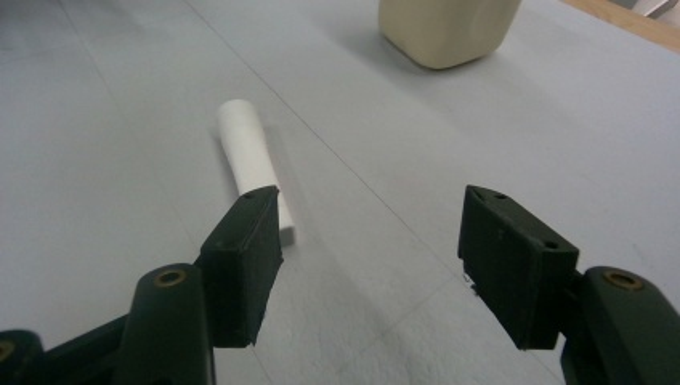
In this image, which is closer: the spot at pixel (491,53) or the spot at pixel (241,279)?
A: the spot at pixel (491,53) B: the spot at pixel (241,279)
-> B
In the actual world, the spot at pixel (315,111) is how far from the spot at pixel (241,279)?
A: 246 mm B: 173 mm
-> B
Kindly provide the distance between the spot at pixel (85,190) and the spot at pixel (141,71).
A: 107 mm B: 205 mm
-> A
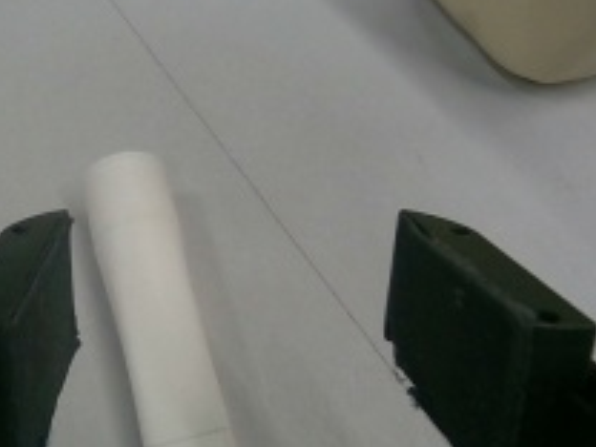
In this image, which is closer: the spot at pixel (259,313) or the spot at pixel (585,124)?
A: the spot at pixel (585,124) B: the spot at pixel (259,313)
-> B
In the actual world, the spot at pixel (365,167) is how far from the spot at pixel (379,207)?
A: 15 mm B: 70 mm C: 33 mm
-> A
Kindly provide the distance between the spot at pixel (585,124) and the spot at pixel (416,202).
A: 72 mm B: 166 mm C: 109 mm
-> A
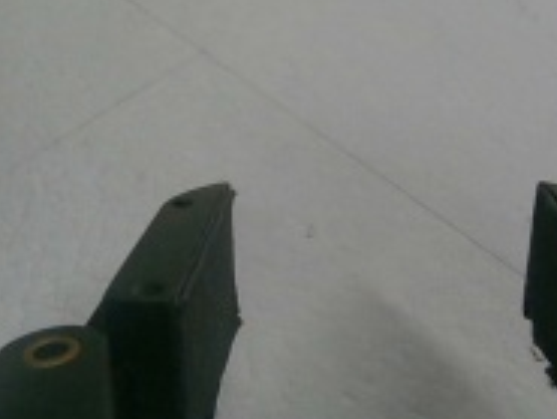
In this image, which is closer: the spot at pixel (194,311) or the spot at pixel (347,236)?
A: the spot at pixel (194,311) B: the spot at pixel (347,236)
-> A
In the actual world, the spot at pixel (100,31) is how far from the spot at pixel (407,299)?
A: 154 mm B: 75 mm C: 108 mm D: 53 mm
-> C
Kindly provide the distance between the spot at pixel (1,16) and the spot at pixel (356,61).
A: 136 mm B: 95 mm
-> B
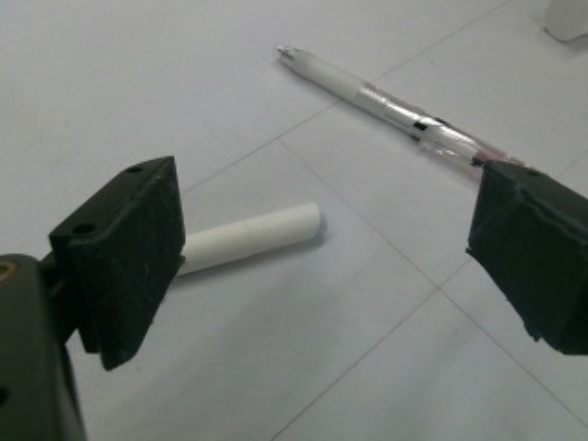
In this image, which is closer: the spot at pixel (421,116) or the spot at pixel (230,291)?
A: the spot at pixel (230,291) B: the spot at pixel (421,116)
-> A
In the actual world, the spot at pixel (460,43) is how far from the spot at pixel (344,201)?
A: 123 mm B: 67 mm C: 36 mm
-> A
Kindly provide the distance between the spot at pixel (230,291) and the spot at pixel (454,265).
A: 81 mm B: 50 mm
-> A
